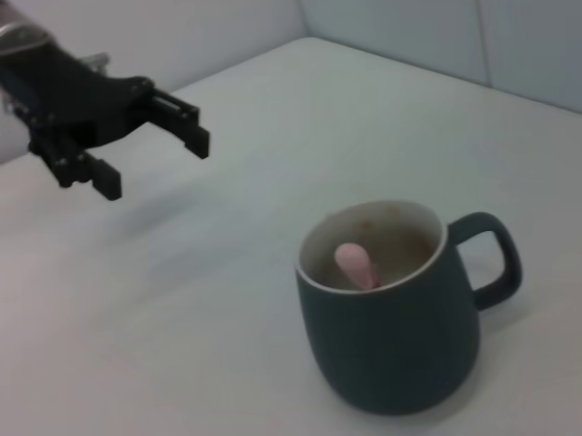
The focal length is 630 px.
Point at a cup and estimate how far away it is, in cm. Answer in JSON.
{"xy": [401, 301], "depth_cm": 31.6}
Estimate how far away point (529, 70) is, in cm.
58.5
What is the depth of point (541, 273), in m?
0.41
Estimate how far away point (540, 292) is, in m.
0.40
